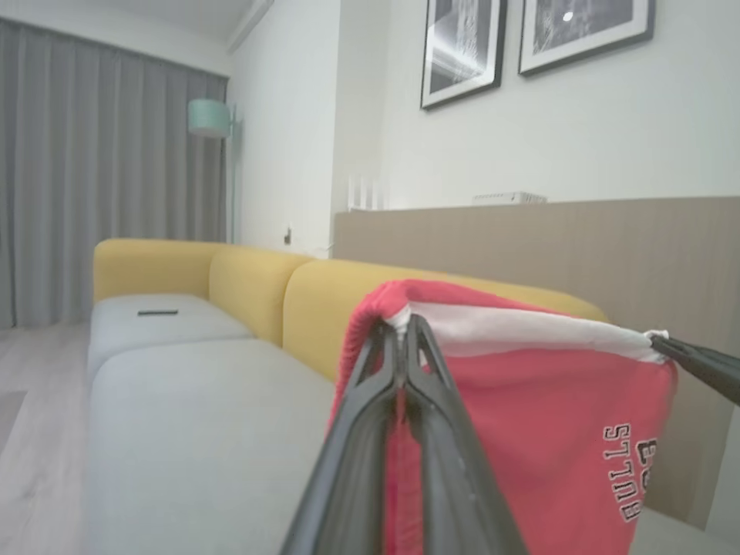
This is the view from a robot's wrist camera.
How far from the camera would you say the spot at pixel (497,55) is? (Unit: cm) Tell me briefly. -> The camera is separated from the spot at pixel (497,55) by 135.4 cm.
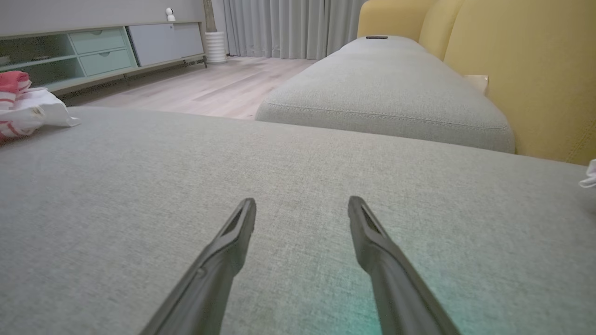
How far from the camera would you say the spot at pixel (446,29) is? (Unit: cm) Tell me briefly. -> The camera is separated from the spot at pixel (446,29) by 119.7 cm.
